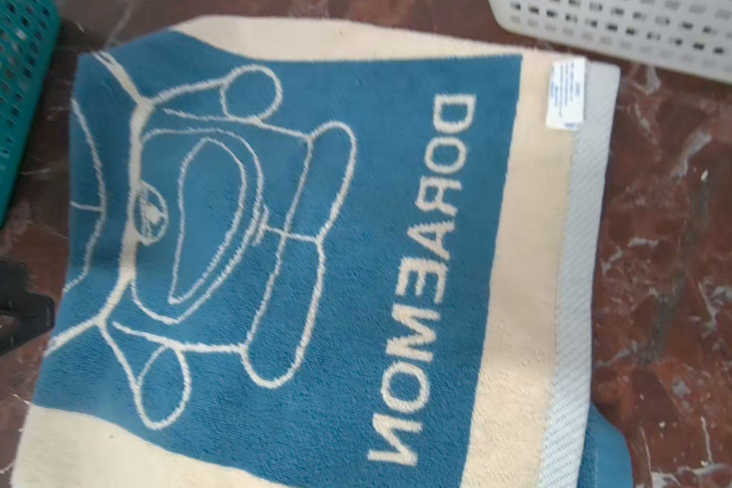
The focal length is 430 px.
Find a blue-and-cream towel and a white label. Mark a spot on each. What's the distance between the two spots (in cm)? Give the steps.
Blue-and-cream towel: pixel (318, 352), depth ≈ 25.9 cm
White label: pixel (567, 83), depth ≈ 26.0 cm
Offset in the image plane ≈ 21.5 cm
Depth offset = 26.0 - 25.9 = 0.1 cm
Total distance = √(offset in the image plane² + depth offset²) = √(21.5² + 0.1²) = 21.5 cm
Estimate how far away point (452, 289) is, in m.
0.251
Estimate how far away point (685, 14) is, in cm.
20.0
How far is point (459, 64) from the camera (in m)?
0.281
